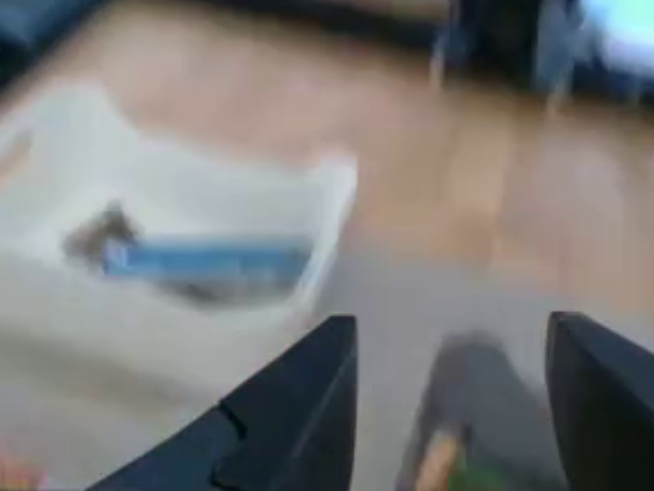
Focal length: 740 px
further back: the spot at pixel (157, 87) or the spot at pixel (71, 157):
the spot at pixel (157, 87)
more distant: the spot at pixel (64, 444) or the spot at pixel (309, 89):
the spot at pixel (309, 89)
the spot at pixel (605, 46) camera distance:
665mm
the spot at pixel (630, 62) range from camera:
641mm
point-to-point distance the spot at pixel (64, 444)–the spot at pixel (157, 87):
322mm
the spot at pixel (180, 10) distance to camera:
694mm
